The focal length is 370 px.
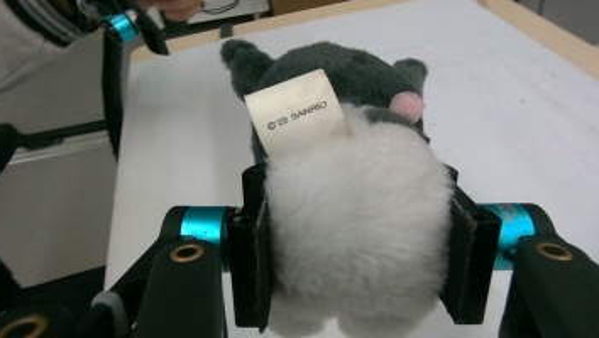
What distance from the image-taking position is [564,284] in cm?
5.8

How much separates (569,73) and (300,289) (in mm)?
453

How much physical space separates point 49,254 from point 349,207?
1.32 meters

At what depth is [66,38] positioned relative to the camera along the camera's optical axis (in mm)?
339

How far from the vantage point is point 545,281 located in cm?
5.9

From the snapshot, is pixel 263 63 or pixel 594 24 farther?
pixel 594 24

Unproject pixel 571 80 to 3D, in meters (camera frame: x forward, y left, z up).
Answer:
(0.390, -0.294, 0.096)

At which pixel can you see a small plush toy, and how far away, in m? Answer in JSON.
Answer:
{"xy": [347, 201], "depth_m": 0.082}

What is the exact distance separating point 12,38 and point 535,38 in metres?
0.60

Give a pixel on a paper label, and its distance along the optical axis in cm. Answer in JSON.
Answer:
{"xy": [298, 115], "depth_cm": 8.9}

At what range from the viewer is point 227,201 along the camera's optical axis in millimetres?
320

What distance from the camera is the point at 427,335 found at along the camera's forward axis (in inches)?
8.88

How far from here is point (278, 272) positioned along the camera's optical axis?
0.285 ft

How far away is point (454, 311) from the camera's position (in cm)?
8.2

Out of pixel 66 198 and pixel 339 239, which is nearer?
pixel 339 239

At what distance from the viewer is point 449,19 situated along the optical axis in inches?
20.24

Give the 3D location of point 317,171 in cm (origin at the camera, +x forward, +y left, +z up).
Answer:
(8.5, -0.4, -0.1)

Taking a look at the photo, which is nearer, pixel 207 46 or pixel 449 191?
pixel 449 191

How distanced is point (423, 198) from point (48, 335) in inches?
2.84
